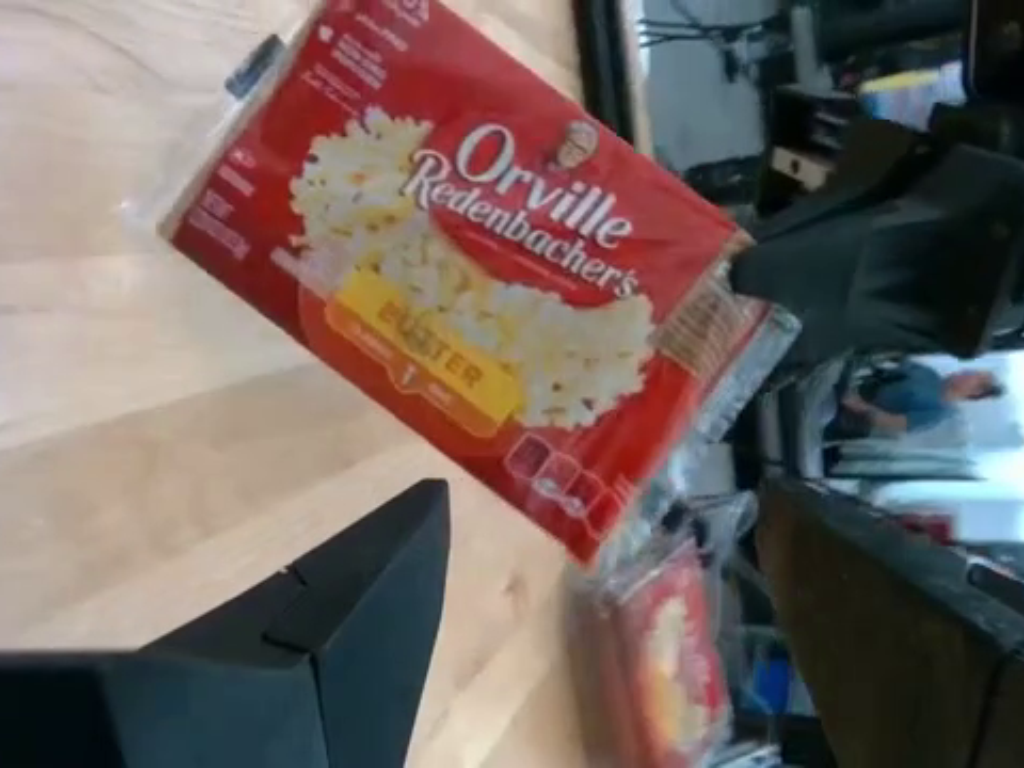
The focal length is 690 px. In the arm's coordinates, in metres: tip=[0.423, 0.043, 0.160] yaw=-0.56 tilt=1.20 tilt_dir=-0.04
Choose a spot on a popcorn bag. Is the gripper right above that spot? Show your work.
Popcorn bag: at (410, 203)
Going straight down, the gripper lands at: (5, 500)
Offset right in the image ≈ 0.038 m
Offset up in the image ≈ 0.077 m
Image right, in the arm's axes = (cos(yaw), sin(yaw)) = (cos(-0.56), sin(-0.56)) = (0.847, -0.531)
Image up, in the arm's axes = (-sin(yaw), cos(yaw)) = (0.531, 0.847)
Move = offset right * image right + offset up * image up = 0.038 * (0.847, -0.531) + 0.077 * (0.531, 0.847) = (0.073, 0.045) m
New position = tip + move = (0.423, 0.043) + (0.073, 0.045) = (0.496, 0.088) m
Length of the move = sqrt(0.073^2 + 0.045^2) = 0.086 m
Lined up (within 0.02 m)? 0.086 >= 0.02, so no
